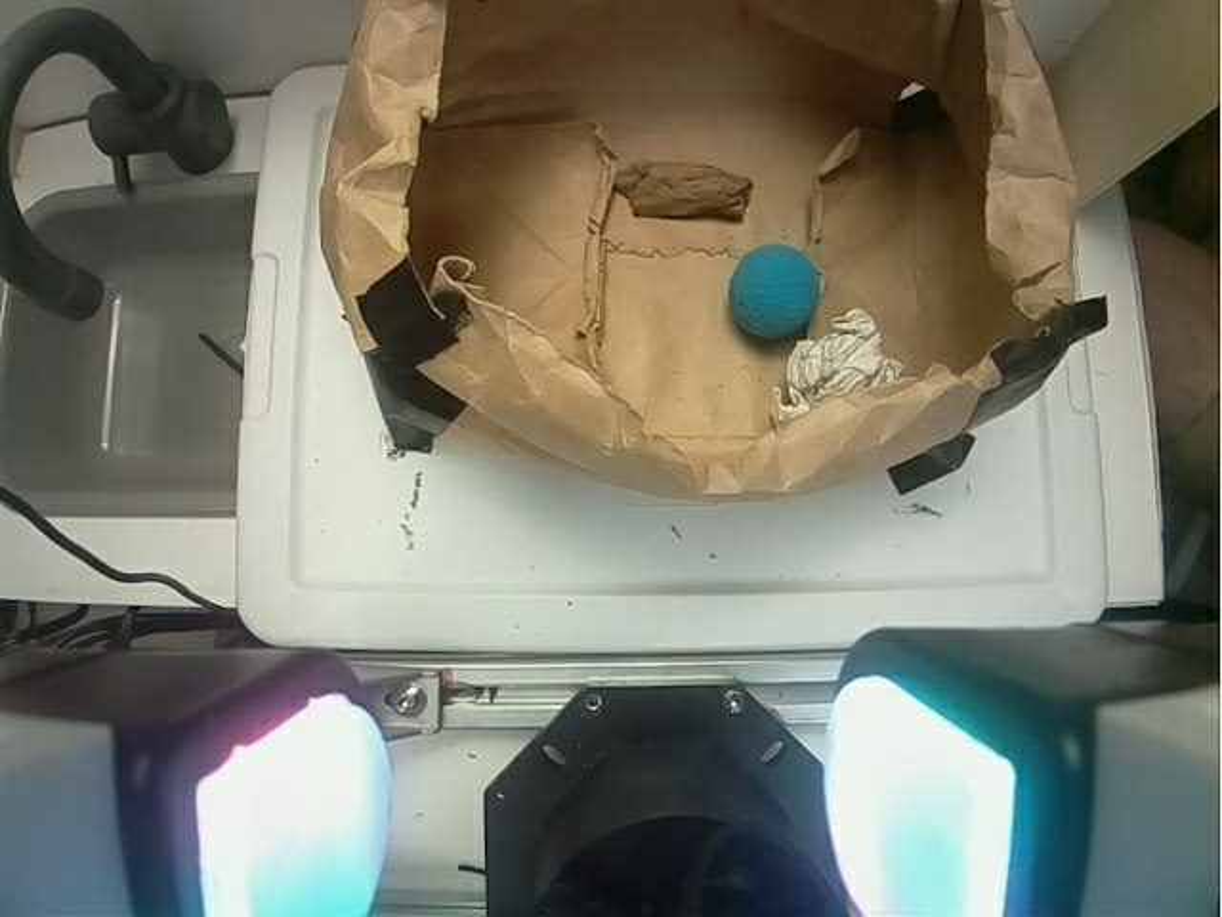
The span of the brown wood chunk along its longest direction is 2.5 inches.
The width across the blue ball works out to 1.5 inches.
A grasp on the brown wood chunk requires a jaw opening of about 0.9 inches.
From the lens, the white plastic lid is about 11.0 inches away.
As for the crumpled white paper wad and the grey sink, the farther away is the grey sink.
